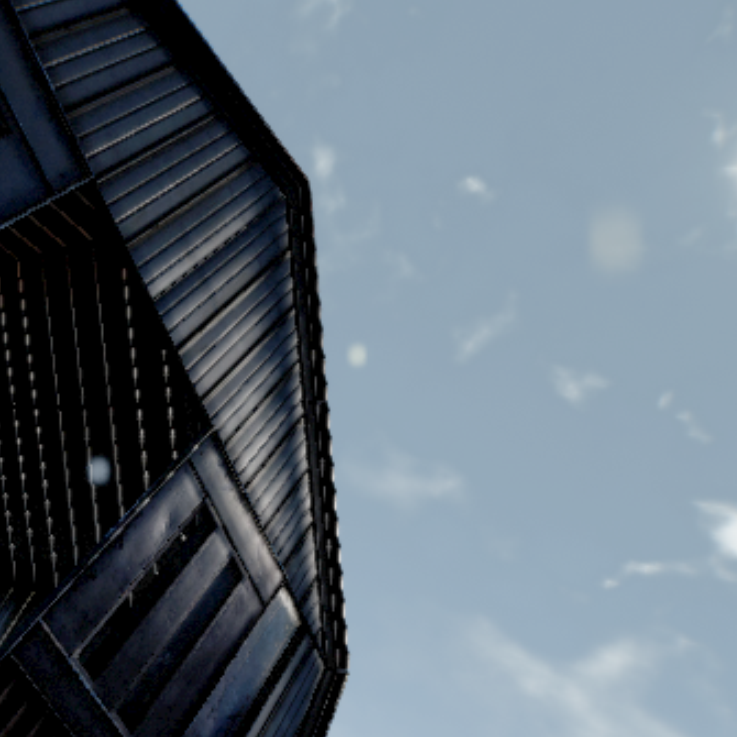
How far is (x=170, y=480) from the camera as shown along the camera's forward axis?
1372cm

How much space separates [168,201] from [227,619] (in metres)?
9.13

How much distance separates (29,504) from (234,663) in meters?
14.6

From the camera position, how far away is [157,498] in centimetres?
1338

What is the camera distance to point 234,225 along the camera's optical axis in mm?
16155

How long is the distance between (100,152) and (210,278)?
11.9 feet

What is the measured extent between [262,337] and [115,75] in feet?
21.5

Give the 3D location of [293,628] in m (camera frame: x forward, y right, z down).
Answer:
(17.43, -1.96, 6.61)

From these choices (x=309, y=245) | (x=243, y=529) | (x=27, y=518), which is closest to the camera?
(x=243, y=529)

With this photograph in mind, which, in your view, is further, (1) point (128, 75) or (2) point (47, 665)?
(1) point (128, 75)

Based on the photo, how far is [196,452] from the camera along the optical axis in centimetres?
1445

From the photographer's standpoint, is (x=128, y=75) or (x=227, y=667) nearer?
(x=128, y=75)

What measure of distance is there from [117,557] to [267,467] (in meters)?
5.04

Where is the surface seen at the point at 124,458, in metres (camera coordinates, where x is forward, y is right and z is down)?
(22.63, -8.31, 3.08)

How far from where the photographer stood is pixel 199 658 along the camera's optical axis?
1419 centimetres

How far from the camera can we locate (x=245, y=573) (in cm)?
1563

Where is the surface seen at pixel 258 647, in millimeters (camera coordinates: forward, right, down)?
(16171, -2660, 6661)

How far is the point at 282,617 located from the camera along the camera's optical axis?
55.9 feet

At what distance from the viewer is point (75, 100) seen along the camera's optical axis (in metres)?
12.4

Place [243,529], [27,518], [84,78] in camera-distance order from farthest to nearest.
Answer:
[27,518] > [243,529] > [84,78]

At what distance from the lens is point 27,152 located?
36.8ft

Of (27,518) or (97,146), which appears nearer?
(97,146)

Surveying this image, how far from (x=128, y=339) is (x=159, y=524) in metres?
10.2
